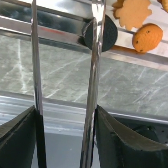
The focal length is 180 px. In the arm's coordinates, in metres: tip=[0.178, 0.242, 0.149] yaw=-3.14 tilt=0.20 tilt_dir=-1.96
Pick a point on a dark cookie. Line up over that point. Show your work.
Dark cookie: at (108, 34)
Where the gripper would land: (62, 42)
Gap right in the picture ~ 0.060 m
Gap up in the picture ~ 0.012 m
Picture right, in the arm's axes = (cos(yaw), sin(yaw)) = (cos(-3.14), sin(-3.14)) = (-1.000, -0.002)
Picture up, in the arm's axes = (-sin(yaw), cos(yaw)) = (0.002, -1.000)
Move = gap right * picture right + gap up * picture up = 0.060 * (-1.000, -0.002) + 0.012 * (0.002, -1.000) = (-0.060, -0.012) m
New position = tip + move = (0.178, 0.242) + (-0.060, -0.012) = (0.118, 0.230) m
Distance to move = sqrt((-0.060)**2 + (-0.012)**2) = 0.061 m
Lined up before moving (within 0.02 m)? 0.061 >= 0.02, so no
